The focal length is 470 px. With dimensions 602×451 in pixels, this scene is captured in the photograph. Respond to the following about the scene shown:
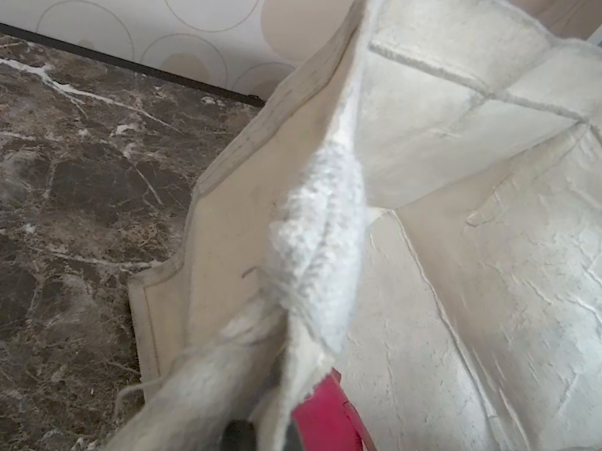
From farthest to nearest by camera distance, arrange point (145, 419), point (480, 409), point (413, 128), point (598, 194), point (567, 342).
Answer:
point (480, 409), point (567, 342), point (598, 194), point (413, 128), point (145, 419)

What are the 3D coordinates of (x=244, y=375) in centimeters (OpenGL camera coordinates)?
(-1.0, -2.4, -8.4)

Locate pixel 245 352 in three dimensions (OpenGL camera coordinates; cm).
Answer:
(-1.0, -2.1, -8.4)

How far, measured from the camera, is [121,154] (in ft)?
1.36

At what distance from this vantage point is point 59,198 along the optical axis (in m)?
0.37

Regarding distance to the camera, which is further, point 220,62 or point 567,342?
point 220,62

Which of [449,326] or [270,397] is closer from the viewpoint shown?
[270,397]

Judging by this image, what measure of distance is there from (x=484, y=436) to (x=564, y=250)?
12.7cm

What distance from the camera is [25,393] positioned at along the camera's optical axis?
0.29 m

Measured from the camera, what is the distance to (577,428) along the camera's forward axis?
0.917 feet

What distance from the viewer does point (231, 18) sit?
1.607 feet

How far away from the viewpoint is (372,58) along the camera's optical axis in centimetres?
15.1

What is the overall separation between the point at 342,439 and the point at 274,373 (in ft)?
0.70

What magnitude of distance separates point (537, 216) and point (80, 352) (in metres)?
0.30

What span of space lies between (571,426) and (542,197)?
0.12 meters

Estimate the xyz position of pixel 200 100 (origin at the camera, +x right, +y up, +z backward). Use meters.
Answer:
(-0.113, 0.130, -0.498)

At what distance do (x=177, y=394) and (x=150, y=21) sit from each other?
1.587 feet

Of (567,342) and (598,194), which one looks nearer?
(598,194)

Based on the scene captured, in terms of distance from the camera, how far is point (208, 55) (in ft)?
1.71

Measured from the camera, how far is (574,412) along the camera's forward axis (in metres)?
0.28

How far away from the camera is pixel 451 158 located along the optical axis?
23.2 centimetres

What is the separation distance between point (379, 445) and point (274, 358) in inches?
10.78

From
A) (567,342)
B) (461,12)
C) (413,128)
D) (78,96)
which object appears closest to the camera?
(461,12)
